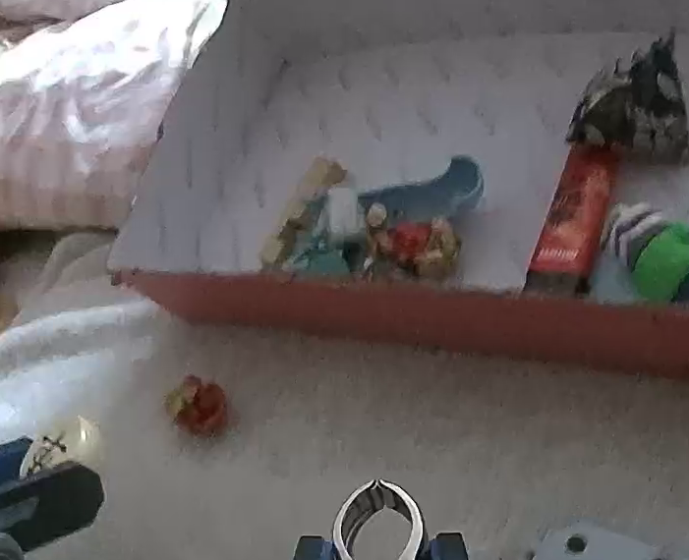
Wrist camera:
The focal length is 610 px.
**From this vantage point, how far off is pixel x=292, y=242?**
Approximately 264 mm

**Does pixel x=299, y=307 lie farther from the camera than pixel x=454, y=488?**
Yes

**How far from pixel x=299, y=307 is pixel x=93, y=248?**
Approximately 229 mm

**How far away does pixel x=93, y=248 sit from the point where this was shot?**
Approximately 383 mm

**Tell me the distance from the viewpoint to pixel x=77, y=195.**
Approximately 377 mm

**Is the camera more than 67 mm away from pixel x=629, y=398?**
Yes

**Distance from pixel x=454, y=488 to pixel x=292, y=242?**
Approximately 137 mm

**Please report the distance between the lens and pixel x=565, y=79.**
Approximately 244 mm

